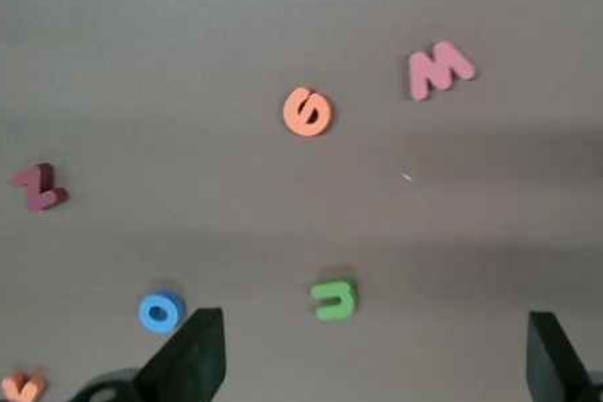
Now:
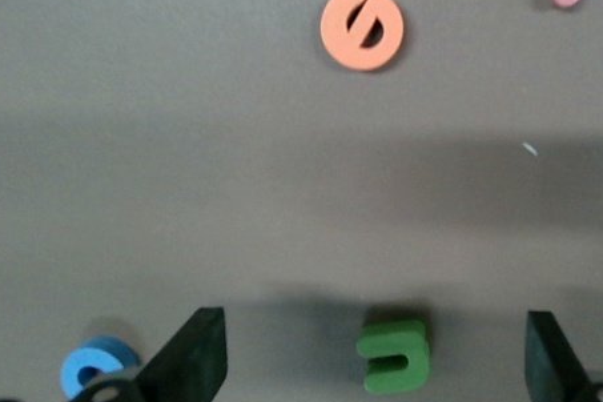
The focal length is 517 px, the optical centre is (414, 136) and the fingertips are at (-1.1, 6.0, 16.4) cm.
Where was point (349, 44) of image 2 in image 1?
[300, 122]
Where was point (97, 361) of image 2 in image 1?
[161, 303]
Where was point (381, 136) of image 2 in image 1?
[321, 171]
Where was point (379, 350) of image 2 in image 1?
[324, 293]
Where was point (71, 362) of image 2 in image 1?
[144, 304]
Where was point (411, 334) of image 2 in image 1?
[343, 284]
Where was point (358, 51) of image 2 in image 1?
[305, 125]
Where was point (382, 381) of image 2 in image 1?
[327, 311]
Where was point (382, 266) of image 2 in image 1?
[325, 245]
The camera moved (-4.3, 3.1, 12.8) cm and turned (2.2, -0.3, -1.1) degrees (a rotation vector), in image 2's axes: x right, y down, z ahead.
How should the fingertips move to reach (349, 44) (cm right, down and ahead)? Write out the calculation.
Same point in image 1: (300, 122)
Lens distortion: small
Without the rotation = (300, 122) rotated by (-2.2, 0.3, 1.1) degrees = (303, 140)
Parallax in y = 140 - 44 = 96 px
Pixels from centre = 140 - 136 = 4 px
Depth = (focal length * move down - pixels from centre * move ahead) / parallax = (517 * 3.1 - 4 * 12.8) / 96 = (1602.7 - 51.2) / 96 = 1551.5 / 96 = 16.2 cm
Right of the camera = (x - centre x) * depth / focal length = (349 - 414) * 16.2 / 517 = -2.0 cm
Down from the camera = (y - centre y) * depth / focal length = (44 - 136) * 16.2 / 517 = -2.9 cm
Offset = (right, down, depth) - fingertips = (-2.0, -2.9, 16.2) - (-1.1, 6.0, 16.4) = (-0.9, -8.9, -0.2) cm
Would the fingertips close on that exact spot? no
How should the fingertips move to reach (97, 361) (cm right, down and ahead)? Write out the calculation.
Same point in image 1: (161, 303)
Lens distortion: small
Without the rotation = (161, 303) rotated by (-2.2, 0.3, 1.1) degrees = (158, 320)
Parallax in x = 158 - 97 = 61 px
Pixels from centre = 158 - 414 = -256 px
Depth = (focal length * move right - pixels from centre * move ahead) / parallax = (517 * (-4.3) - (-256) * 12.8) / 61 = (-2223.1 - (-3276.8)) / 61 = 1053.7 / 61 = 17.3 cm
Right of the camera ~ -10.7 cm
Down from the camera ~ 7.7 cm
Offset = (right, down, depth) - fingertips = (-10.7, 7.7, 17.3) - (-1.1, 6.0, 16.4) = (-9.6, 1.7, 0.9) cm
Would the fingertips close on that exact spot? no
